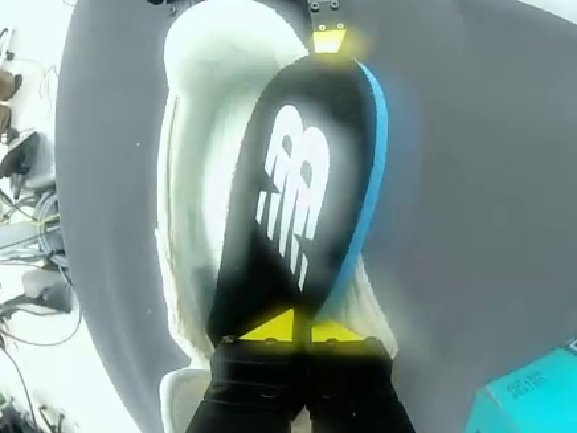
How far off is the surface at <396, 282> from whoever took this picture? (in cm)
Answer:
19.0cm.
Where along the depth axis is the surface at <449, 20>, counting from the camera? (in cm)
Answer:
15.8cm.
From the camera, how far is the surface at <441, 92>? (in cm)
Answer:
16.8cm.
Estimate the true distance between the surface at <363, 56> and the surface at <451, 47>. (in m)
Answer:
0.077m.
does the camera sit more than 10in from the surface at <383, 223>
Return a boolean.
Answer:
False
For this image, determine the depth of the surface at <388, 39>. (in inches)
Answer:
6.6in.
